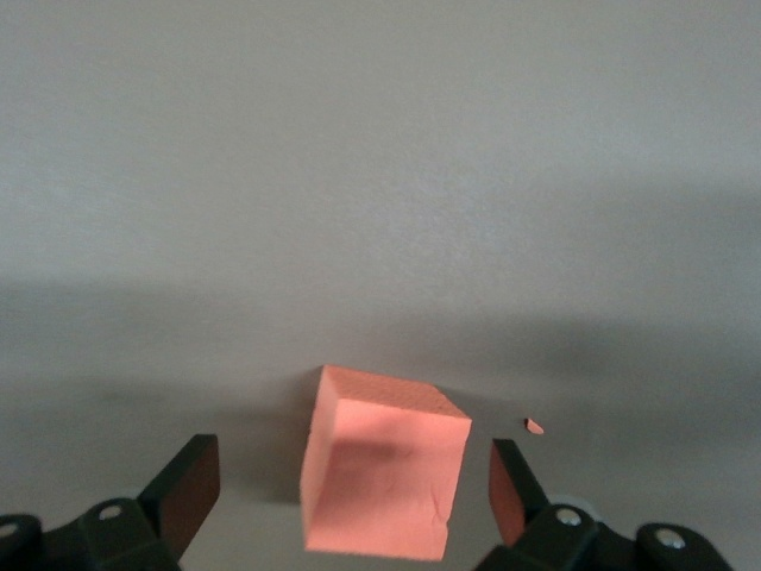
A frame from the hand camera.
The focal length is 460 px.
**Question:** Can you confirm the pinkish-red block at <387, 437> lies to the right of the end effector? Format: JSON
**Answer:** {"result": true}

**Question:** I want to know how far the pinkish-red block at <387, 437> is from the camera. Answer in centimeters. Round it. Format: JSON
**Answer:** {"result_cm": 17}

